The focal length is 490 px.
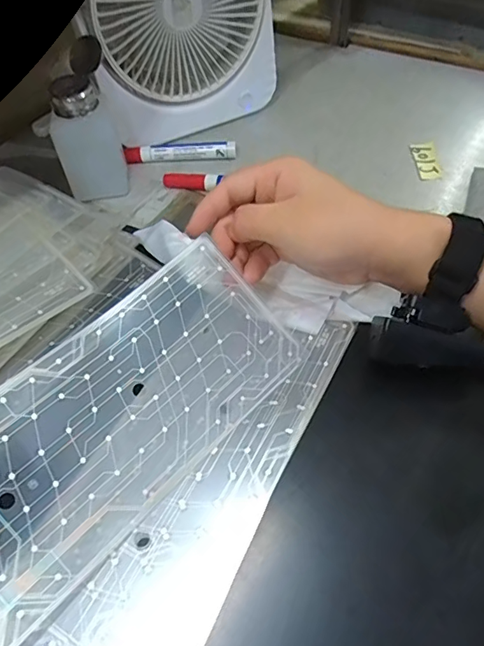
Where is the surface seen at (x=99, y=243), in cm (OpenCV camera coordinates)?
(-11.3, -6.3, 39.0)

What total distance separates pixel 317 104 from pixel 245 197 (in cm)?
30.5

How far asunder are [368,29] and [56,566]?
0.74 m

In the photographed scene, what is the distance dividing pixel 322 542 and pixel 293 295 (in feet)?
0.58

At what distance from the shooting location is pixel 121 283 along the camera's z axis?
0.39m

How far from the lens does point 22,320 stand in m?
0.33

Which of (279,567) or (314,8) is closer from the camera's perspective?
(279,567)

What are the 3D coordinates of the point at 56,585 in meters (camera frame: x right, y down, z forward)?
(-0.098, 0.139, 0.259)

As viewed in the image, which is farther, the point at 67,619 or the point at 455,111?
the point at 455,111

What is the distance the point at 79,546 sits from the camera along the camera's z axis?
0.924 ft

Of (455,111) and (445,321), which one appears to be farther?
(455,111)

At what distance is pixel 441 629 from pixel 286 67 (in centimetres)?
60.1

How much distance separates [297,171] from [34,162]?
347mm

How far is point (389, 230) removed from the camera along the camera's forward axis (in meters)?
0.31

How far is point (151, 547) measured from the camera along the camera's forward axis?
278 millimetres

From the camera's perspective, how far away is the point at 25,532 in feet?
0.87

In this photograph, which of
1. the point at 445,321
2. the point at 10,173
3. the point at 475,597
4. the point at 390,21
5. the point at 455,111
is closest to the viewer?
the point at 475,597

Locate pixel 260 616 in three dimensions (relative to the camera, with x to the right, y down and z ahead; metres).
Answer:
(0.010, 0.152, 0.254)

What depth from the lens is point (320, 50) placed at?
0.64 metres

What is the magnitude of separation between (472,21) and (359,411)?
1.932 ft

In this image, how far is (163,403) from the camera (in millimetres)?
313

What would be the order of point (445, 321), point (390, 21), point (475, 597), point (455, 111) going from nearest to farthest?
1. point (475, 597)
2. point (445, 321)
3. point (455, 111)
4. point (390, 21)

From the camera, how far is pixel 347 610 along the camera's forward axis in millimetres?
257
